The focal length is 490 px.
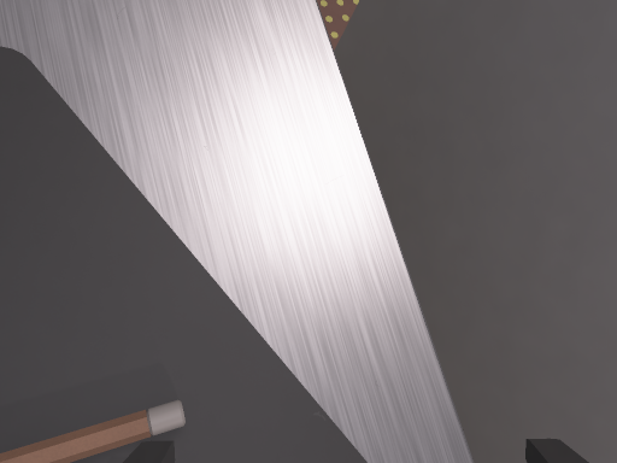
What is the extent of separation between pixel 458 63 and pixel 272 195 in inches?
16.91

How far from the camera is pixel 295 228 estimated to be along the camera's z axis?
0.23 m

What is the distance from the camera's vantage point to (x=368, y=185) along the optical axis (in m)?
0.24

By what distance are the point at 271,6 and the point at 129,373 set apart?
195 millimetres

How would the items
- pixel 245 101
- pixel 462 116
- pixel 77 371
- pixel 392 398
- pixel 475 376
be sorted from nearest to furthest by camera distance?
pixel 77 371 < pixel 392 398 < pixel 245 101 < pixel 462 116 < pixel 475 376

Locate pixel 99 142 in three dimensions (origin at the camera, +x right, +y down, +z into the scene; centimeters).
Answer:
(-9.2, -3.9, 21.3)

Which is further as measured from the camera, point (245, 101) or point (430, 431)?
point (245, 101)

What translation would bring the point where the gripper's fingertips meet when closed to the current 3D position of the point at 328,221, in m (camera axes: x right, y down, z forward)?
(0.000, -0.053, 0.126)

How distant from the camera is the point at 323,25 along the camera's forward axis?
0.26 m

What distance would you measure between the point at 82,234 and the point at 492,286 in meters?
0.51

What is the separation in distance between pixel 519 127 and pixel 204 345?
0.43m

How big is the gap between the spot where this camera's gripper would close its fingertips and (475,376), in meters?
0.62

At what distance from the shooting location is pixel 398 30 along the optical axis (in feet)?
2.18

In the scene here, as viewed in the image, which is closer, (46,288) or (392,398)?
(46,288)

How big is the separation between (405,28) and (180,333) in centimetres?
57.7

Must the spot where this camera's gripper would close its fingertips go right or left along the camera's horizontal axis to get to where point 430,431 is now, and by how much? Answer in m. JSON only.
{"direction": "right", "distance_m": 0.046}

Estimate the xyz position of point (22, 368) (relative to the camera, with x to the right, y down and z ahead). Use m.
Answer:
(-0.107, 0.051, 0.182)

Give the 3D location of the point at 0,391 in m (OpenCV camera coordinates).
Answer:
(-0.113, 0.058, 0.178)

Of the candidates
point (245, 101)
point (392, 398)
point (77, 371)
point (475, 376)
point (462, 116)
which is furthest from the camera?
point (475, 376)

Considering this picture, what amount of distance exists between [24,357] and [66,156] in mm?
83

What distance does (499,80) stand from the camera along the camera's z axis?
515mm

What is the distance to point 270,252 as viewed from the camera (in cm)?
22.1

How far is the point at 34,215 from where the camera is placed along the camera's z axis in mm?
198

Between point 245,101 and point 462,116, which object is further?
point 462,116

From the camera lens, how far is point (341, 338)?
0.22 m

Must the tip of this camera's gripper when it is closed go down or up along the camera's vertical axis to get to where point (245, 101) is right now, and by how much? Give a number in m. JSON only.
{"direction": "up", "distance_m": 0.112}

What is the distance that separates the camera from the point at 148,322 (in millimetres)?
198
